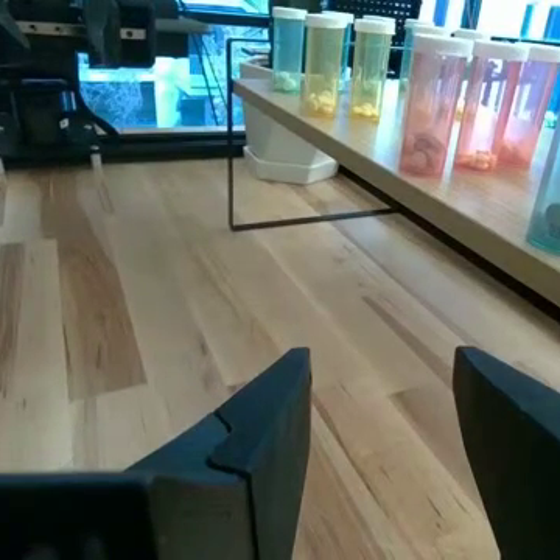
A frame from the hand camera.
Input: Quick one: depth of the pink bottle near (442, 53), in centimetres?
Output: approximately 21.5 centimetres
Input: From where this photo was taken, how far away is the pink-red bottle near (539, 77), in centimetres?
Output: approximately 25.4 centimetres
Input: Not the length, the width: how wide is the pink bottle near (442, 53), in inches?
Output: approximately 0.9 inches
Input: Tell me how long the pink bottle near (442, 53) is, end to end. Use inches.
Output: approximately 2.4 inches
